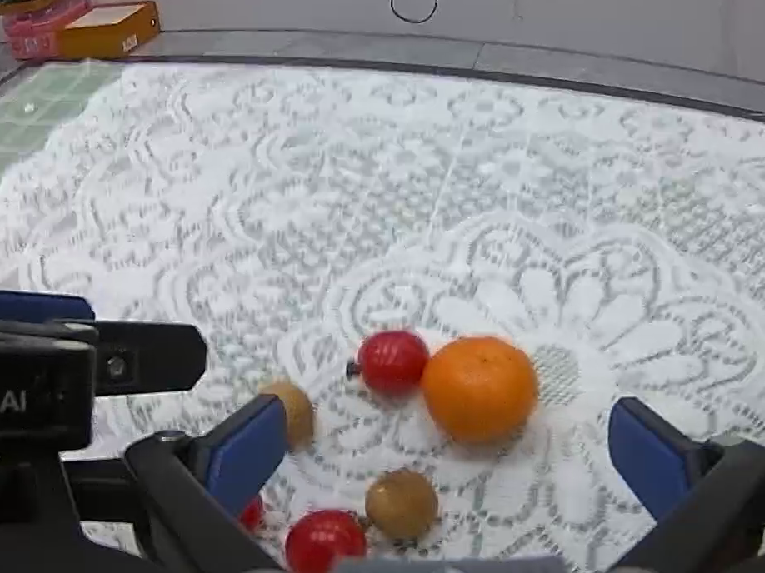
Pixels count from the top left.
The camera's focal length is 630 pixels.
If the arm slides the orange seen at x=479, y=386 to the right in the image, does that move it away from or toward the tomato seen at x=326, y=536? away from
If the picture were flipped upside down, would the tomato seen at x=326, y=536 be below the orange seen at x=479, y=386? no
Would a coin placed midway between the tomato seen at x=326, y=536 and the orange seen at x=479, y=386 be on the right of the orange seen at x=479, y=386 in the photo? no
